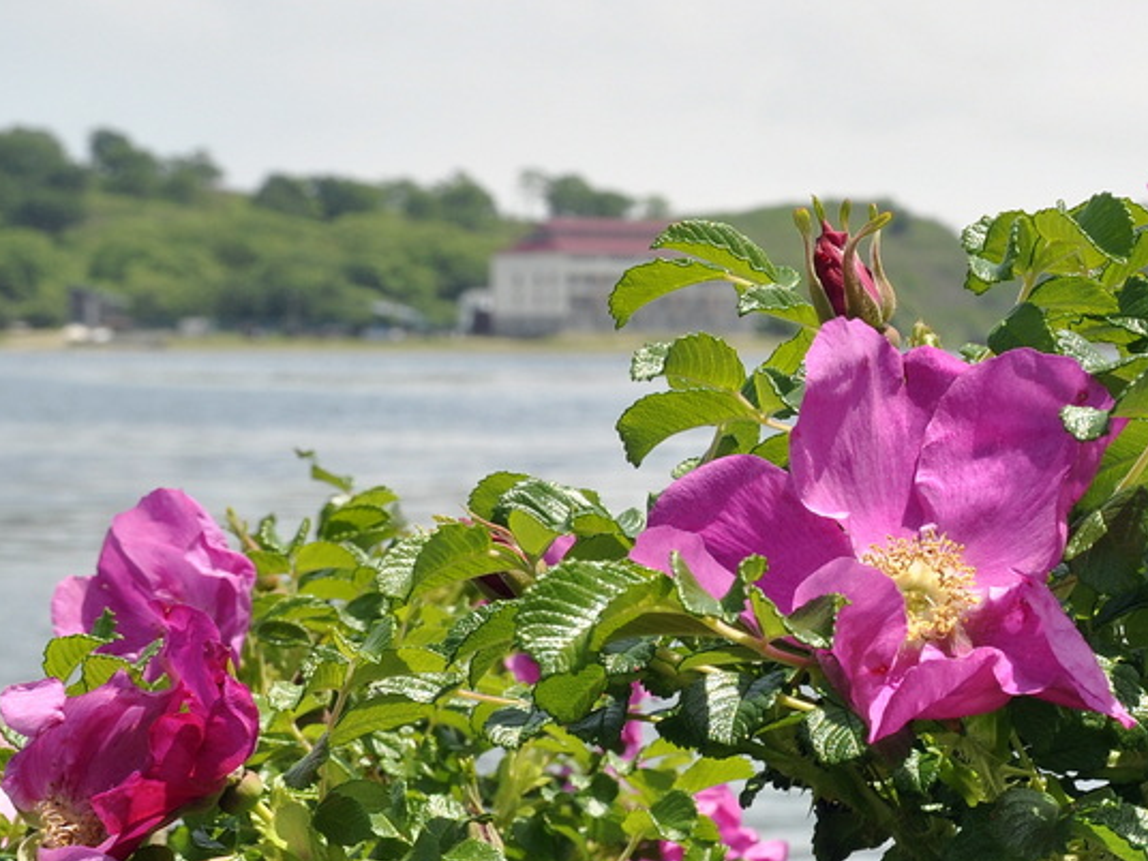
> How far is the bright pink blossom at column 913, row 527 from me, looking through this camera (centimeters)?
The distance from the camera to the bright pink blossom at column 913, row 527 is 49.7 cm.
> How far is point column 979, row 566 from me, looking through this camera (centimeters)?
The distance from the camera to point column 979, row 566 is 49.7 cm.
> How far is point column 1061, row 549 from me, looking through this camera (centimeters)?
The distance from the camera to point column 1061, row 549 is 49.7 cm.
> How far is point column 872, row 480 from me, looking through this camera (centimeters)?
The distance from the camera to point column 872, row 480 is 49.7 cm.
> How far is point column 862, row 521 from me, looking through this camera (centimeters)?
The distance from the camera to point column 862, row 521 is 49.7 cm.
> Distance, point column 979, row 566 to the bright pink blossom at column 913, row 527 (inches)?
The straight-line distance between point column 979, row 566 and the bright pink blossom at column 913, row 527 is 0.5 in.
